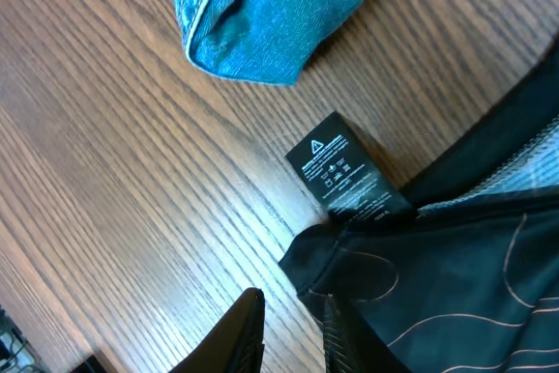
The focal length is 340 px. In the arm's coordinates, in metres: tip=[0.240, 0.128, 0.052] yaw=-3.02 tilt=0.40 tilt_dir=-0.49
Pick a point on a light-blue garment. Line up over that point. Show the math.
Light-blue garment: pixel (252, 39)
Spot straight below the gripper: (327, 252)
Gap right in the picture ~ -0.028 m
Gap up in the picture ~ 0.078 m
Picture right, in the arm's axes = (cos(yaw), sin(yaw)) = (cos(-3.02), sin(-3.02)) = (-0.993, -0.121)
Picture up, in the arm's axes = (-sin(yaw), cos(yaw)) = (0.121, -0.993)
Move = gap right * picture right + gap up * picture up = -0.028 * (-0.993, -0.121) + 0.078 * (0.121, -0.993) = (0.037, -0.074) m
New position = tip + move = (0.240, 0.128) + (0.037, -0.074) = (0.277, 0.054) m
Length of the move = sqrt(0.037**2 + (-0.074)**2) = 0.083 m
Lined up before the move (within 0.02 m)? 0.083 >= 0.02, so no
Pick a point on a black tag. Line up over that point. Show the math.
Black tag: pixel (340, 174)
Spot straight below the gripper: (327, 252)
Gap right in the picture ~ 0.000 m
Gap up in the picture ~ 0.028 m
Picture right, in the arm's axes = (cos(yaw), sin(yaw)) = (cos(-3.02), sin(-3.02)) = (-0.993, -0.121)
Picture up, in the arm's axes = (-sin(yaw), cos(yaw)) = (0.121, -0.993)
Move = gap right * picture right + gap up * picture up = 0.000 * (-0.993, -0.121) + 0.028 * (0.121, -0.993) = (0.003, -0.028) m
New position = tip + move = (0.240, 0.128) + (0.003, -0.028) = (0.243, 0.100) m
Length of the move = sqrt(0.003**2 + (-0.028)**2) = 0.028 m
Lined up before the move (within 0.02 m)? 0.028 >= 0.02, so no
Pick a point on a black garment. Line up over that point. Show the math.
Black garment: pixel (482, 283)
Spot straight below the gripper: (327, 252)
Gap right in the picture ~ 0.057 m
Gap up in the picture ~ -0.009 m
Picture right, in the arm's axes = (cos(yaw), sin(yaw)) = (cos(-3.02), sin(-3.02)) = (-0.993, -0.121)
Picture up, in the arm's axes = (-sin(yaw), cos(yaw)) = (0.121, -0.993)
Move = gap right * picture right + gap up * picture up = 0.057 * (-0.993, -0.121) + (-0.009) * (0.121, -0.993) = (-0.058, 0.002) m
New position = tip + move = (0.240, 0.128) + (-0.058, 0.002) = (0.182, 0.130) m
Length of the move = sqrt((-0.058)**2 + 0.002**2) = 0.058 m
Lined up before the move (within 0.02 m)? 0.058 >= 0.02, so no
